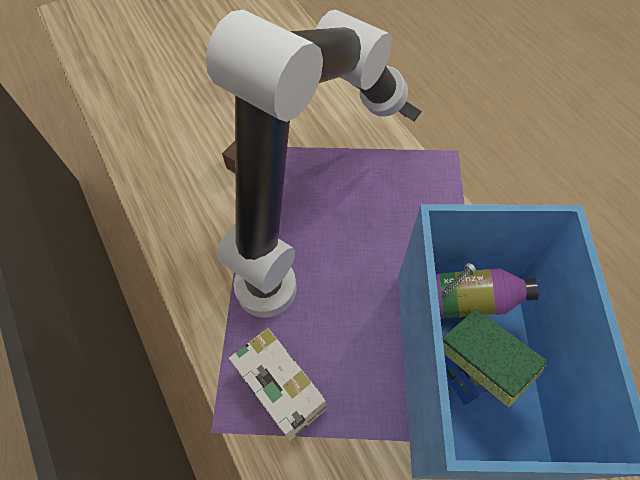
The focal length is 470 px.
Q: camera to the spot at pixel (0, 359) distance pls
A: Depth: 52.9 inches.
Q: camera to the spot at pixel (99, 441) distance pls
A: Depth: 28.8 inches.
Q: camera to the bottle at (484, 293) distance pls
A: Depth: 23.9 inches.
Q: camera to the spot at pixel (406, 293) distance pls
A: Depth: 27.6 inches.
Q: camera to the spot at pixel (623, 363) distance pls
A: Depth: 19.5 inches.
